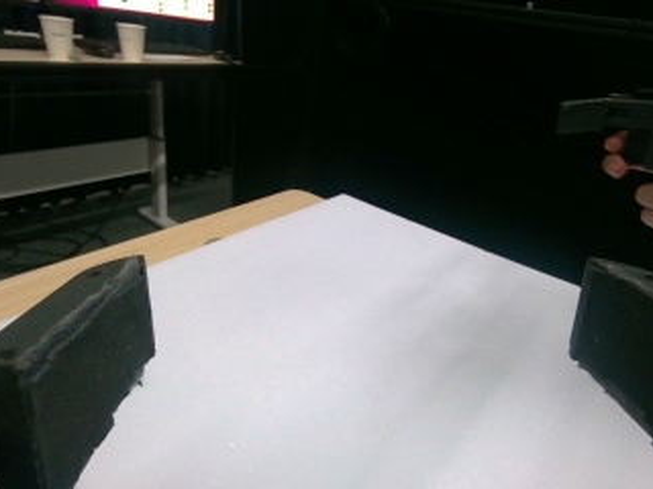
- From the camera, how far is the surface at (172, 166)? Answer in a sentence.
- Relative to the camera, the surface at (172, 166) sits at a depth of 245.5 cm.
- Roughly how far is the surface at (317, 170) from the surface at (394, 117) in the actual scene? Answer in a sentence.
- Going straight from the surface at (317, 170) to the surface at (394, 117) covers 35.1 cm.
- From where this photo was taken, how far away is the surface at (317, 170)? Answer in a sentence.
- Looking through the camera, the surface at (317, 170) is about 146.5 cm away.
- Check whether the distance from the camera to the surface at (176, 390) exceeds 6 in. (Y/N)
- Y
